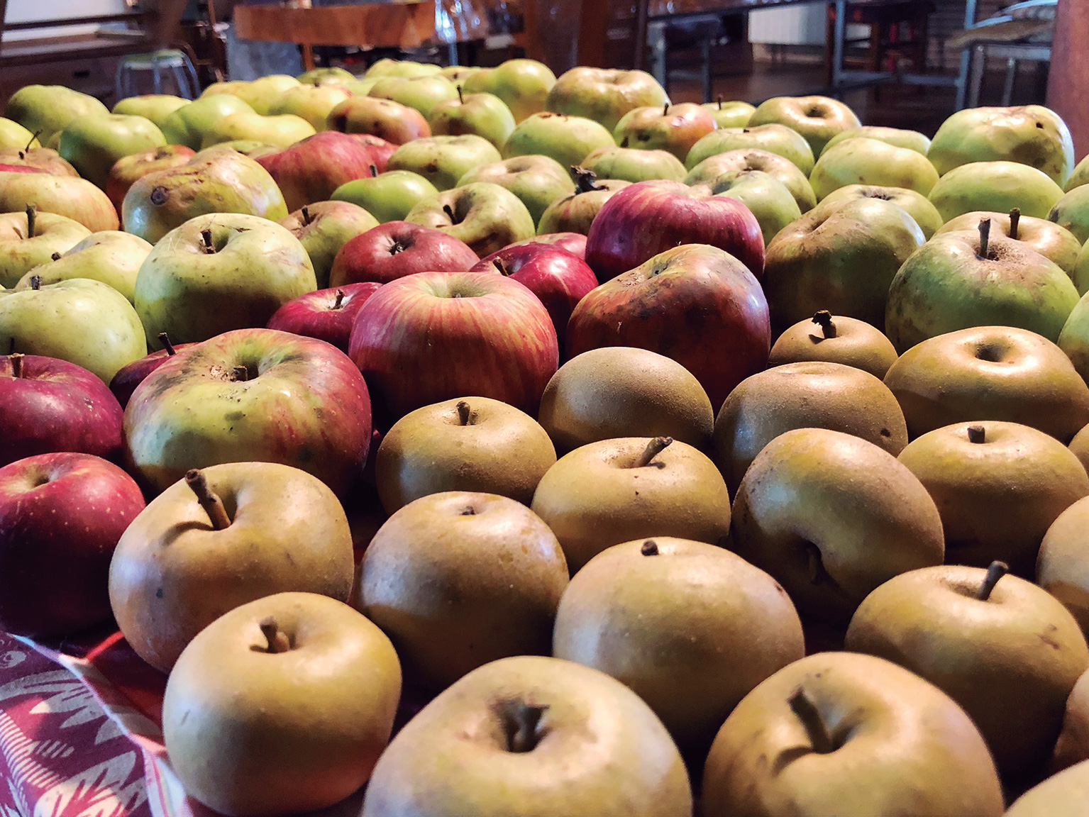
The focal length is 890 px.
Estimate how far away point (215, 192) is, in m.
0.558
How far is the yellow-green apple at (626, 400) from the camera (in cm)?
34.9
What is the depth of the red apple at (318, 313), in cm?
42.9
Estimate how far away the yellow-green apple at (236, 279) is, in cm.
45.2
